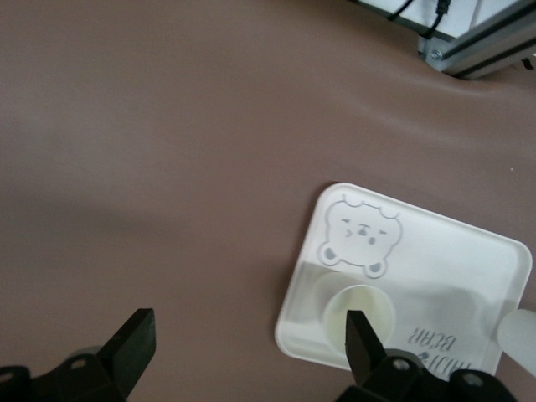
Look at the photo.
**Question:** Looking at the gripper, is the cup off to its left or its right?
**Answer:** It's right for the cup.

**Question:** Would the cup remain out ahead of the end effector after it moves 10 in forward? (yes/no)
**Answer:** No.

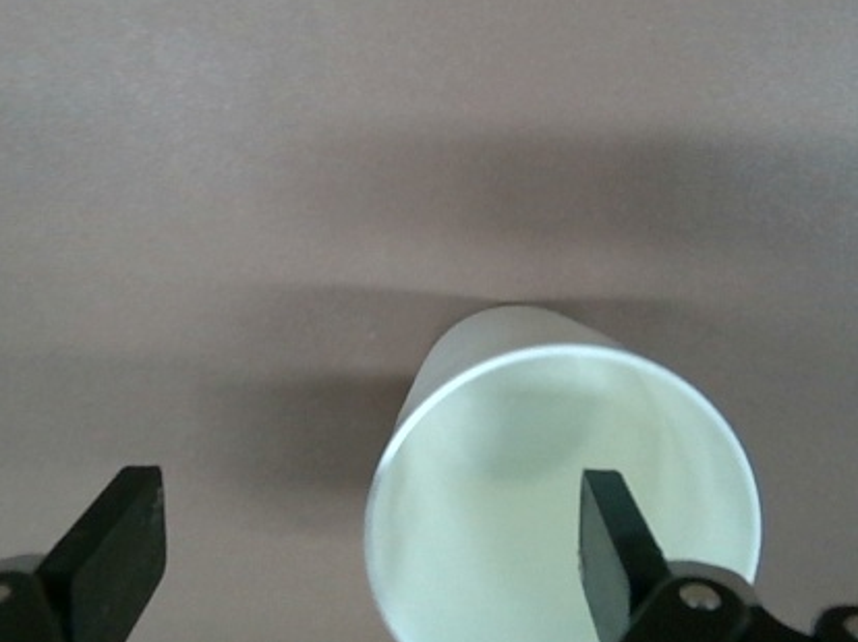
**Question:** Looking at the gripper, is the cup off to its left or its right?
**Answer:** It's right for the cup.

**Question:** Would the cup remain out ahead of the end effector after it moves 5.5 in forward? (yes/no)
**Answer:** No.

